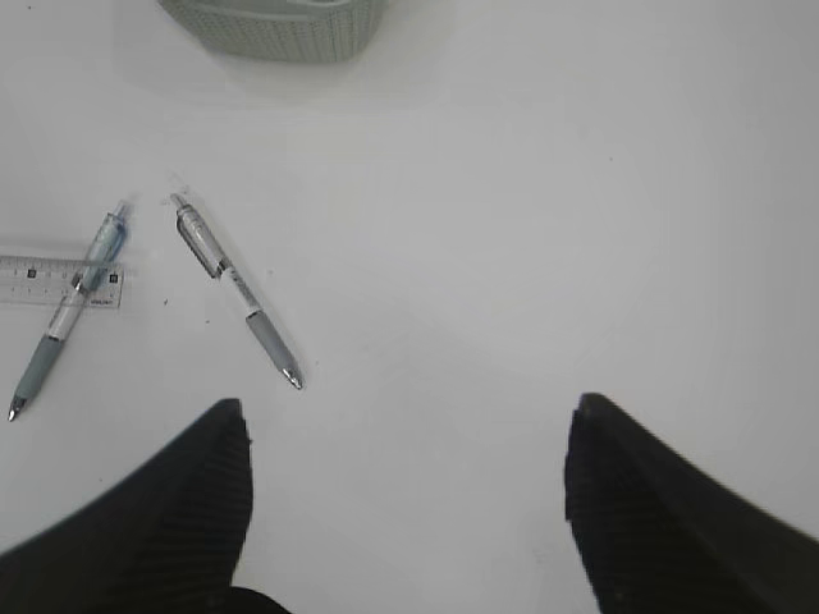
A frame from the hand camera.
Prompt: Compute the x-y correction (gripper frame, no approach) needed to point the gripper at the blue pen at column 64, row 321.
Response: Move 20.8 centimeters to the left and 11.2 centimeters down.

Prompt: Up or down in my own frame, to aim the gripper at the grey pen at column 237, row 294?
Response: To aim directly at the grey pen at column 237, row 294, the end effector must shift, in its own frame, down.

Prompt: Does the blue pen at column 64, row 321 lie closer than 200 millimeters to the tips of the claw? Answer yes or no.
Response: no

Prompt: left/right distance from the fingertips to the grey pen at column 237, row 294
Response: That's 10.2 centimeters to the left.

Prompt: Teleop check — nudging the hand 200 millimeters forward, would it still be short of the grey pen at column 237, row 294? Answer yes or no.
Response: yes

